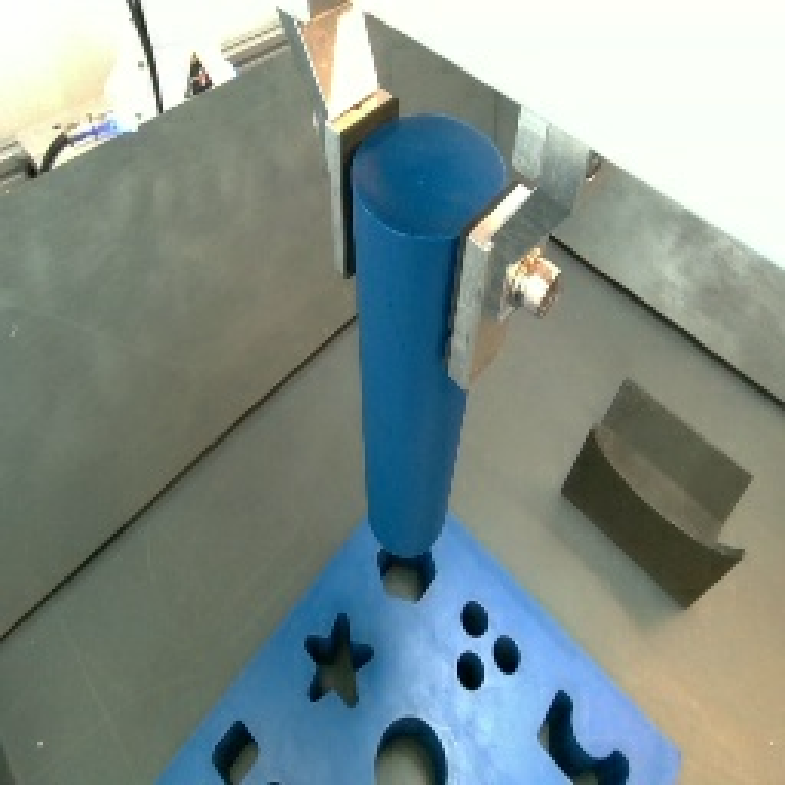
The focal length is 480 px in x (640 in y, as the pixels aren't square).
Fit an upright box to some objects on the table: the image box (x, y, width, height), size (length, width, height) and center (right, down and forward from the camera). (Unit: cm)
dark gray curved block: [561, 380, 190, 227]; [12.1, 11.4, 6.5]; [23.5, 5.5, 42.1] cm

